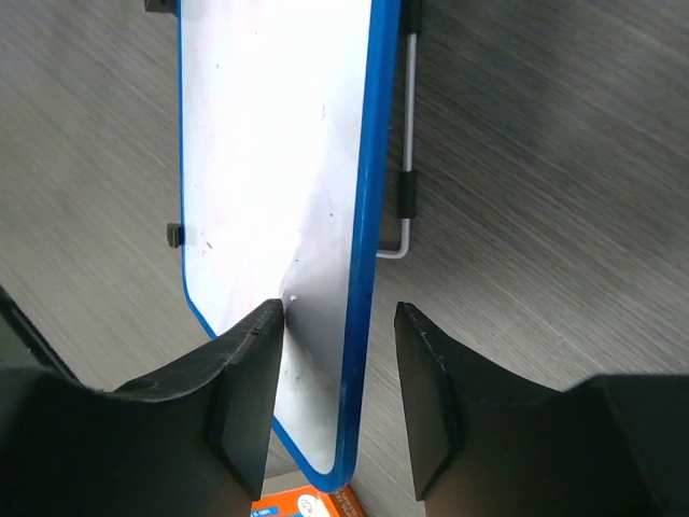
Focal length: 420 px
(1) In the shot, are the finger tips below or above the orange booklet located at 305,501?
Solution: above
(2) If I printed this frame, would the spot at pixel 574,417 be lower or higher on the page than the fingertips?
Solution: lower
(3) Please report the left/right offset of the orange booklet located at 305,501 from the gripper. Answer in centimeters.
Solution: 2.6 to the left
